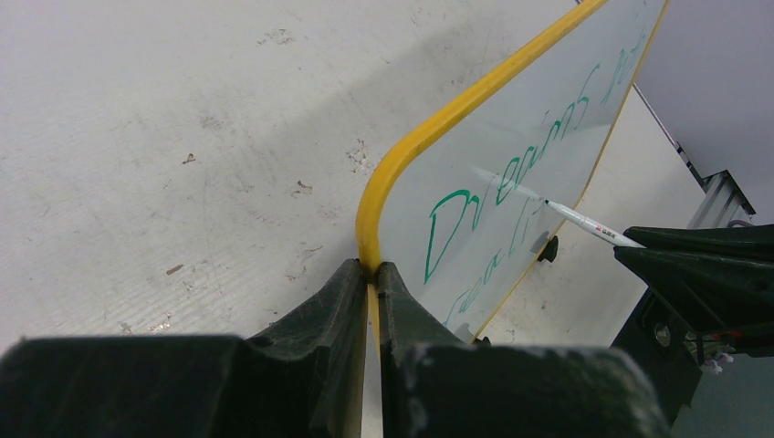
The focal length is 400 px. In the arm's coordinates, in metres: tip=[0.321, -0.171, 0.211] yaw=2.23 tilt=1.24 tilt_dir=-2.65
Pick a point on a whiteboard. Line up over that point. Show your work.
Whiteboard: at (455, 221)
Where the gripper would land: (275, 313)
Gap right in the image: about 0.046 m
Gap up in the image: about 0.028 m
Image right, in the arm's axes = (cos(yaw), sin(yaw)) = (cos(2.23), sin(2.23)) = (-0.612, 0.790)
Image up, in the arm's axes = (-sin(yaw), cos(yaw)) = (-0.790, -0.612)
Move = gap right * image right + gap up * image up = 0.046 * (-0.612, 0.790) + 0.028 * (-0.790, -0.612) = (-0.050, 0.019) m
Target = tip + move = (0.321, -0.171) + (-0.050, 0.019) = (0.271, -0.152) m
Length of the move = sqrt((-0.050)^2 + 0.019^2) = 0.053 m
Lined up before moving (within 0.02 m)? 0.053 >= 0.02, so no
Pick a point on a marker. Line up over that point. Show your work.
Marker: at (611, 236)
Where the gripper would land: (275, 313)
Gap right in the image: about 0.218 m
Gap up in the image: about 0.054 m
Image right, in the arm's axes = (cos(yaw), sin(yaw)) = (cos(2.23), sin(2.23)) = (-0.612, 0.790)
Image up, in the arm's axes = (-sin(yaw), cos(yaw)) = (-0.790, -0.612)
Move = gap right * image right + gap up * image up = 0.218 * (-0.612, 0.790) + 0.054 * (-0.790, -0.612) = (-0.176, 0.139) m
Target = tip + move = (0.321, -0.171) + (-0.176, 0.139) = (0.145, -0.032) m
Length of the move = sqrt((-0.176)^2 + 0.139^2) = 0.224 m
Lined up before moving (within 0.02 m)? 0.224 >= 0.02, so no
